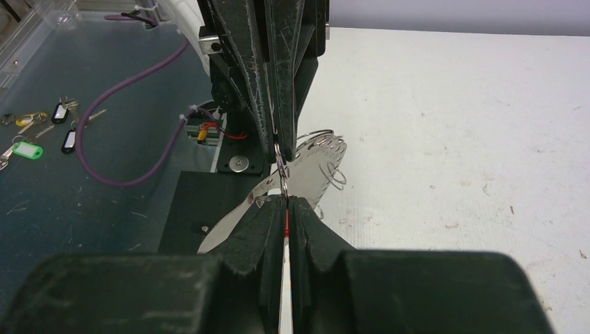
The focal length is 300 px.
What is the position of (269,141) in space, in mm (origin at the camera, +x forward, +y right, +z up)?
(137, -11, 11)

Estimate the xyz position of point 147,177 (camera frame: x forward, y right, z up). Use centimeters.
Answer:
(45.0, -21.8, -1.6)

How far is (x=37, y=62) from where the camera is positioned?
0.586 metres

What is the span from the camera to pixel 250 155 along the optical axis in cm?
46.3

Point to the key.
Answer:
(286, 221)

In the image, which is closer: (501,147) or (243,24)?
(243,24)

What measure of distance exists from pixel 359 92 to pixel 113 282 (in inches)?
21.42

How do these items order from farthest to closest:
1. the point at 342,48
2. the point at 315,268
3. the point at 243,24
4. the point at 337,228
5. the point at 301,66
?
the point at 342,48 > the point at 337,228 > the point at 301,66 > the point at 243,24 > the point at 315,268

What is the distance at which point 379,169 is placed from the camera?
457mm

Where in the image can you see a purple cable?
[126,82]

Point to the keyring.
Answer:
[281, 158]

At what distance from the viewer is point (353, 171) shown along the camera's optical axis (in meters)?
0.455

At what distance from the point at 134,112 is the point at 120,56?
15.9 cm

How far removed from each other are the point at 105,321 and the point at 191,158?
0.462 meters

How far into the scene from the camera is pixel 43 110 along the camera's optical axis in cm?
52.2

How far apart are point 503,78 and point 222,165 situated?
0.527 metres

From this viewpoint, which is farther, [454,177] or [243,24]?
[454,177]

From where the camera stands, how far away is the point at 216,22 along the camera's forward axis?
15.6 cm

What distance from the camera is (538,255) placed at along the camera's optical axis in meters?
0.388

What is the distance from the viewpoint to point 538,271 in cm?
37.9
